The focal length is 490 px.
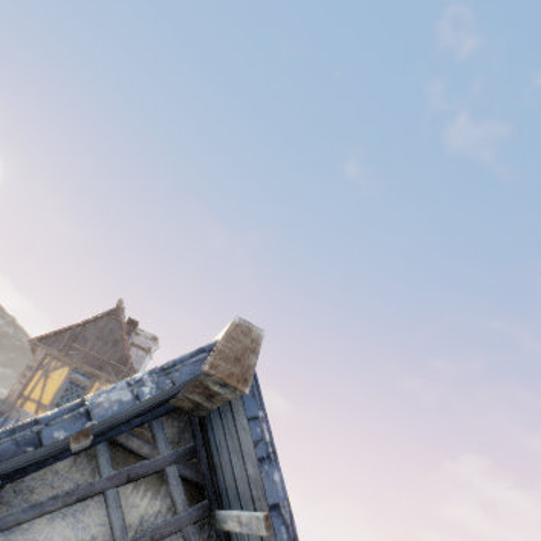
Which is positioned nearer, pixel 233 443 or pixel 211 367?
pixel 211 367

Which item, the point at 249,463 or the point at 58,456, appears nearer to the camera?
the point at 249,463

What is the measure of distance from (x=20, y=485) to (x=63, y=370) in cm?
1750

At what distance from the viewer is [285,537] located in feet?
6.69

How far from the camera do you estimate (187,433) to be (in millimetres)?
2859

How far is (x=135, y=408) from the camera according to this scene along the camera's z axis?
2172 millimetres

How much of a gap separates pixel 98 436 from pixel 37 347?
18.5 metres

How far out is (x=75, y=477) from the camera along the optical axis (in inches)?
99.3

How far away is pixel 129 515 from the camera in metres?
2.55

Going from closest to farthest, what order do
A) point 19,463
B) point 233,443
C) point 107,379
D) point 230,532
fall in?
point 19,463 < point 233,443 < point 230,532 < point 107,379

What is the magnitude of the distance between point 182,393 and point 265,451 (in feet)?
2.09

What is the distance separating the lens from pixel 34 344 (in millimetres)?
18420

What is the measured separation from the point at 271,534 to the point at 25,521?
1298 mm

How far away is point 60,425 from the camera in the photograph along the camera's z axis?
185 centimetres

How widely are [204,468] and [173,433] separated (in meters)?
0.27

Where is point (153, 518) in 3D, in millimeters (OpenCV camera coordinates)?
(-664, 1398, 2591)

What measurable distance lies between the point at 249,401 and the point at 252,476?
0.34 metres

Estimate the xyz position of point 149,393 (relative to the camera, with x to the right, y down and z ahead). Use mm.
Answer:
(-536, 543, 2038)

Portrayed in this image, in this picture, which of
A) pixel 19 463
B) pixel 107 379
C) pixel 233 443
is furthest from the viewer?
pixel 107 379

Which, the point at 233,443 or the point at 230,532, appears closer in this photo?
the point at 233,443

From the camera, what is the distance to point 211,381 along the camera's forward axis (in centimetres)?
223

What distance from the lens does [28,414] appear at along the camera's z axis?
332 inches

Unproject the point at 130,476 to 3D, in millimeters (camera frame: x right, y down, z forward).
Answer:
(-795, 1164, 2602)
